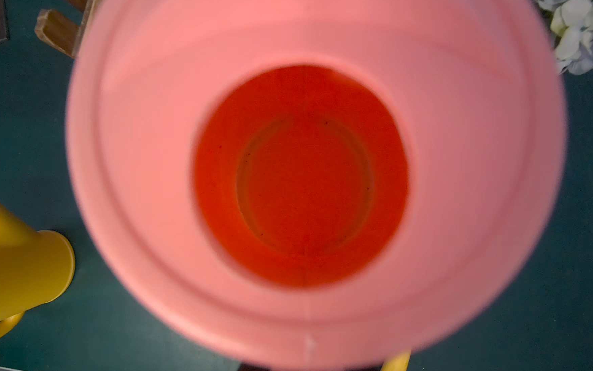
Prompt: Camera distance of the spot at (x=45, y=67)? (in mm) Answer in JSON.
Response: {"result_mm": 341}

Prompt: For this image, determine the depth of the spot at (x=56, y=43). (in mm) Answer in JSON.
Response: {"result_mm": 169}

Prompt: If I'm looking through this camera, how far away is the spot at (x=64, y=265)? (in mm) Answer in JSON.
Response: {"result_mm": 316}

Prompt: Please tell me the depth of the spot at (x=197, y=356) as seen from the camera. (in mm) Answer in JSON.
Response: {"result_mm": 312}

Prompt: From the camera's point of view, is the spot at (x=507, y=337) more than 200 mm away? Answer in JSON.
Response: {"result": true}

Prompt: Can you tell how far the spot at (x=481, y=369) is from the camera? (in mm) Answer in JSON.
Response: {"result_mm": 303}

Prompt: Distance of the spot at (x=104, y=352) from the lens? (in mm) Answer in JSON.
Response: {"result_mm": 316}

Prompt: How much is the distance from the spot at (x=197, y=356) to the spot at (x=56, y=43)? (in mm) Answer in JSON.
Response: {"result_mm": 355}

